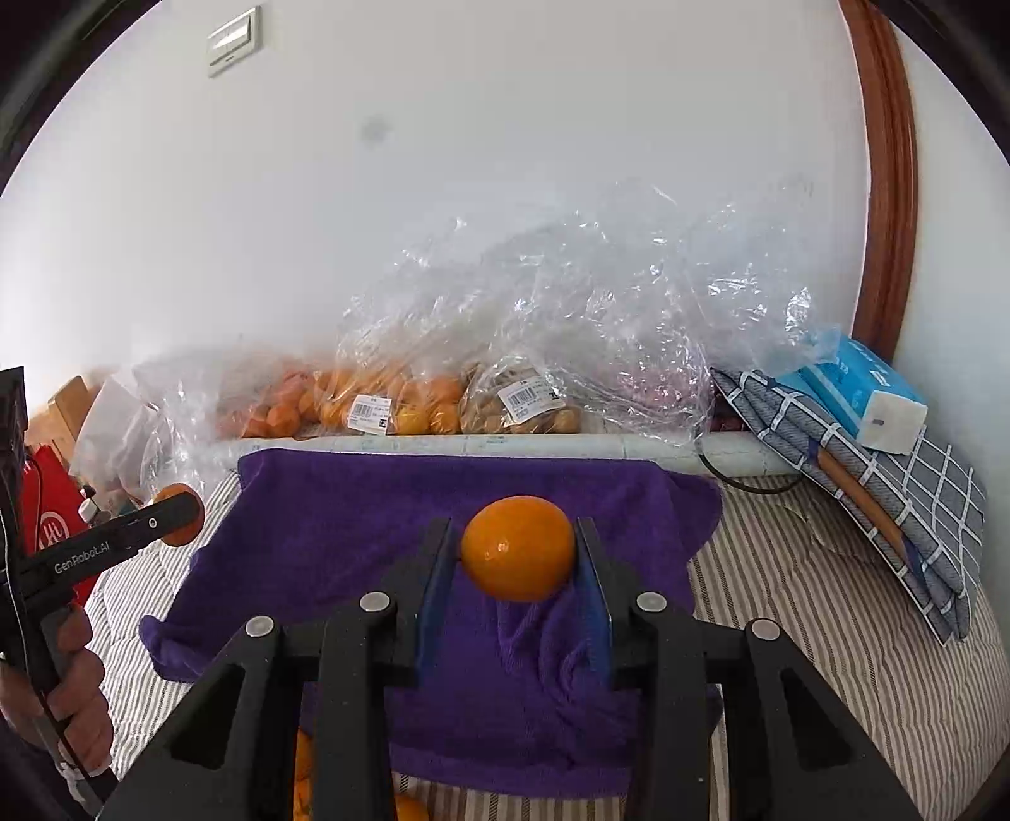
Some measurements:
width (the smooth orange at (517,551)) ... 32 mm.
depth order the purple towel at (510,711) vs the striped bed cover at (787,557) - farther ... The striped bed cover.
